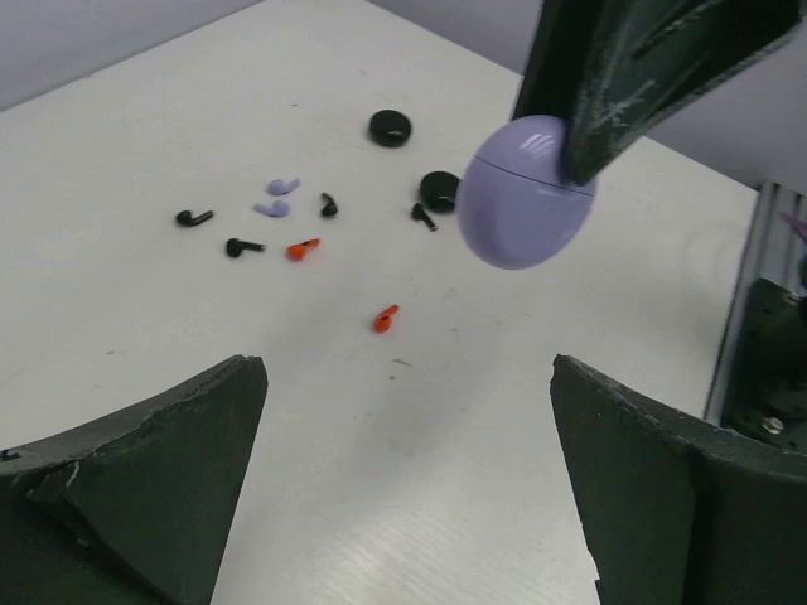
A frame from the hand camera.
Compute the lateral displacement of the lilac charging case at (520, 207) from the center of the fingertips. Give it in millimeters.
For the lilac charging case: 33 mm to the right.

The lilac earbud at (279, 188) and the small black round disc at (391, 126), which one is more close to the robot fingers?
Pretty sure it's the lilac earbud.

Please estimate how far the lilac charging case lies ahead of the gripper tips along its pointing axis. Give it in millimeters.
Still 34 mm.

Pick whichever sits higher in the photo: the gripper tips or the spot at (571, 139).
The spot at (571, 139) is higher in the photo.

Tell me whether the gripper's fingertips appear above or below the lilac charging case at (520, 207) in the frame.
In the frame, the gripper's fingertips are below the lilac charging case at (520, 207).

